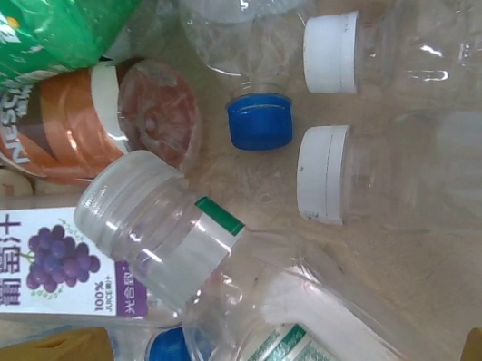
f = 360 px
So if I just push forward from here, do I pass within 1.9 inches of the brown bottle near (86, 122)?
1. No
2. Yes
1. No
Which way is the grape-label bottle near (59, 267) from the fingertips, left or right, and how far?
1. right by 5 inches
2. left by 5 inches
2. left by 5 inches
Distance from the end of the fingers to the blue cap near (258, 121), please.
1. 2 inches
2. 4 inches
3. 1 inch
2. 4 inches
